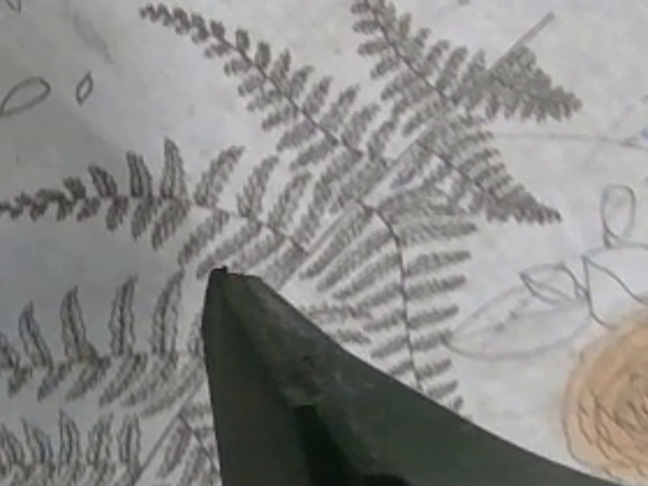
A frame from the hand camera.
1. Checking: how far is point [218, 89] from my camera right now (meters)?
0.154
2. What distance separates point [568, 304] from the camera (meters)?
0.187
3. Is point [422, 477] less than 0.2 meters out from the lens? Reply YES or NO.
YES
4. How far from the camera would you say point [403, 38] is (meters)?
0.159
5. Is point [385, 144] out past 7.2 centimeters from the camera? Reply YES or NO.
YES
